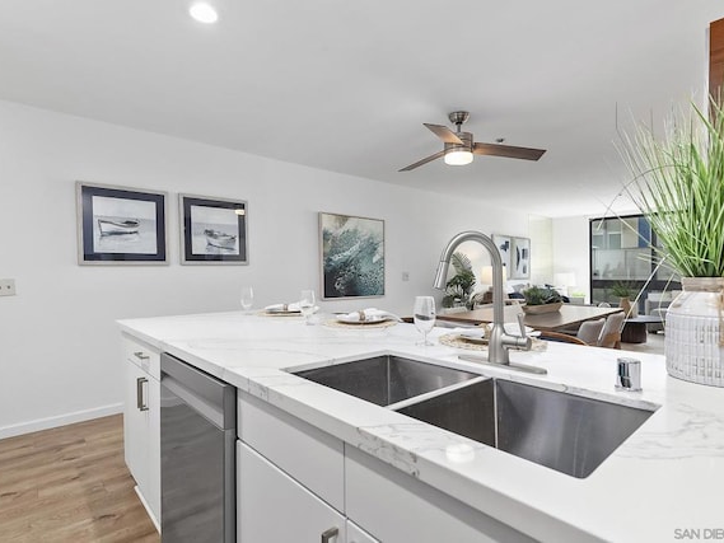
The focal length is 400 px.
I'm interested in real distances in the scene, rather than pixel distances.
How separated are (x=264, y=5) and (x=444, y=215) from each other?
480cm

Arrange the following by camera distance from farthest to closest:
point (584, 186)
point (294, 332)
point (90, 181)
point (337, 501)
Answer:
point (584, 186)
point (90, 181)
point (294, 332)
point (337, 501)

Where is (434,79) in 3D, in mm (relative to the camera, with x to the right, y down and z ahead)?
(459, -1213, 2507)

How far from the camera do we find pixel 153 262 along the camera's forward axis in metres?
3.43

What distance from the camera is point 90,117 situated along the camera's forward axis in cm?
311

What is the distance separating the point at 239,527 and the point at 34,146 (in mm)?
3181

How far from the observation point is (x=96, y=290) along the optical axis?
317 cm

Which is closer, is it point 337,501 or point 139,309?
point 337,501

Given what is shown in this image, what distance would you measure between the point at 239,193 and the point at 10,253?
5.92ft

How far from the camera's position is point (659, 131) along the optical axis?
336 cm

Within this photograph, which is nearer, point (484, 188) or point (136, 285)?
point (136, 285)

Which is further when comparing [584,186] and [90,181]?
[584,186]

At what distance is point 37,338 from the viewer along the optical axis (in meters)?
2.95

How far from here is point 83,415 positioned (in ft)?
10.1

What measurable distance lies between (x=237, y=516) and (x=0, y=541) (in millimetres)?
1464

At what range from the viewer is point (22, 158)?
288cm

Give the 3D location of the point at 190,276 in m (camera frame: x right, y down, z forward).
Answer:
(-1.56, 0.05, 3.65)

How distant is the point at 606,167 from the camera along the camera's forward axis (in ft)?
14.9

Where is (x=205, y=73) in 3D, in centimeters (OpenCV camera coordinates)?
(-95, -121, 244)

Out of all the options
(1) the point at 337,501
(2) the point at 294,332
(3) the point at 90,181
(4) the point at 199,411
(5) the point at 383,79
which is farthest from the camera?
(3) the point at 90,181

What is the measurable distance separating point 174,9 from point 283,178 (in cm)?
247

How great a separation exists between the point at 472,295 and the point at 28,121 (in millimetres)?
5604

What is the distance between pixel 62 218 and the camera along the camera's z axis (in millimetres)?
3034
